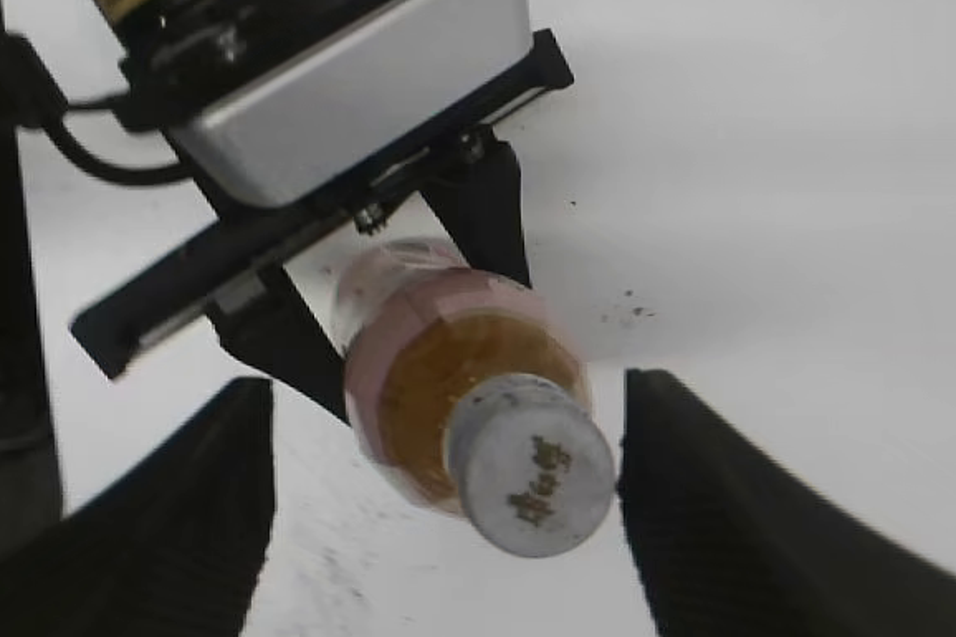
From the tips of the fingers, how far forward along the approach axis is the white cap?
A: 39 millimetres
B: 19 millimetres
B: 19 millimetres
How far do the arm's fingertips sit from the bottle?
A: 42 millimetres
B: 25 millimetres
A: 42 millimetres
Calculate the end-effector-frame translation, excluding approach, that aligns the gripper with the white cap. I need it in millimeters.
14 millimetres right, 20 millimetres down
